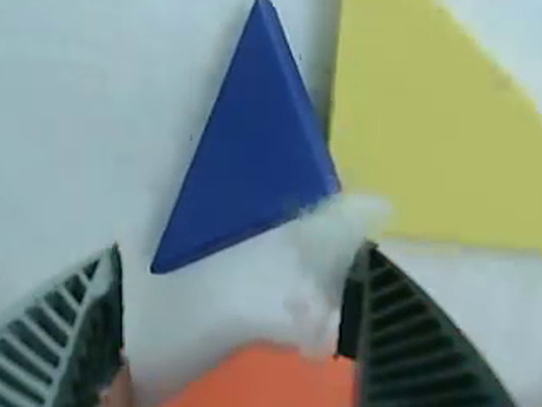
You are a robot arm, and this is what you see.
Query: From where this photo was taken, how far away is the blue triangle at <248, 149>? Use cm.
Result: 17.1 cm
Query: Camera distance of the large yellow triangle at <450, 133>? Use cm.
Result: 16.6 cm
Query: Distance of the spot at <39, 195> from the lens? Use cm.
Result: 18.5 cm
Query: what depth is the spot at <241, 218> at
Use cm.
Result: 17.2 cm
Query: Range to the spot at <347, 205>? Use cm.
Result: 17.3 cm
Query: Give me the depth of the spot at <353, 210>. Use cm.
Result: 17.2 cm
